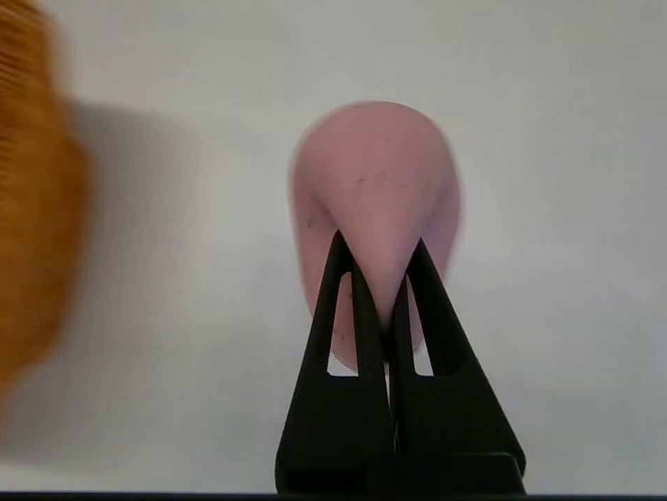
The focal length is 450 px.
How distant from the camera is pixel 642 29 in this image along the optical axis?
0.321 metres

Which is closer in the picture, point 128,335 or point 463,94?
point 128,335

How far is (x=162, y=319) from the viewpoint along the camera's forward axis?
24.4cm

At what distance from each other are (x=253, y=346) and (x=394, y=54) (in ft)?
0.664

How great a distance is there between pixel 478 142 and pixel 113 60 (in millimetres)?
230

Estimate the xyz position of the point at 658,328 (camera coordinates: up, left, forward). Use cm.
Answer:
(-5.1, -21.3, 30.0)

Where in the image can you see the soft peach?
(374,181)

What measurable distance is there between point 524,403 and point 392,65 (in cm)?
22.4

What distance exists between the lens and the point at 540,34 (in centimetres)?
30.7

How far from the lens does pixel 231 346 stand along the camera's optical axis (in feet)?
0.816

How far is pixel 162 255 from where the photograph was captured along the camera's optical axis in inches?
9.74

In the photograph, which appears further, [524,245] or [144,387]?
[524,245]

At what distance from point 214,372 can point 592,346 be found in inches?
9.25

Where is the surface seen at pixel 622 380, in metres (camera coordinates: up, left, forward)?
(-0.083, -0.184, 0.289)

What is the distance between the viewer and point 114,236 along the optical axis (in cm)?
24.3

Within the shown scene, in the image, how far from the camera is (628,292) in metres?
0.299

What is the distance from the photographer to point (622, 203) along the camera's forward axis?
0.309 metres
